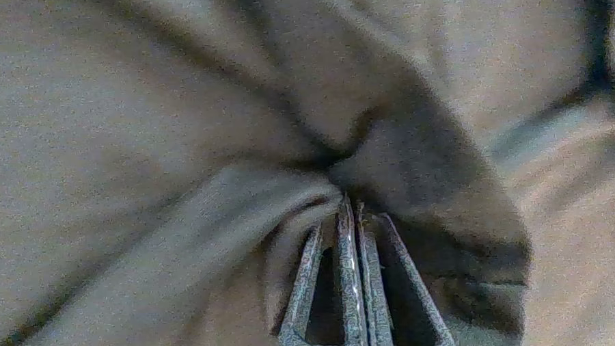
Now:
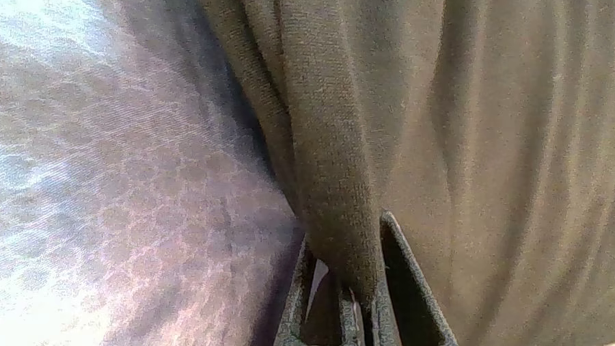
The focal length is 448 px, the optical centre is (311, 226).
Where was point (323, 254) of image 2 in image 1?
on the gripper
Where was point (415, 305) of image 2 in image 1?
on the gripper
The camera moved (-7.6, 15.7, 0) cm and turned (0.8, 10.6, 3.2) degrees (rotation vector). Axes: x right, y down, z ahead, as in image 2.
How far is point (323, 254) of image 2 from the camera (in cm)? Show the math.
Match in image 1: it moves with the camera, so can't triangulate
Depth by eye ~ 10.4 cm
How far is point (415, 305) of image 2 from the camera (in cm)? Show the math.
Match in image 1: it moves with the camera, so can't triangulate
Depth by eye ~ 9.5 cm
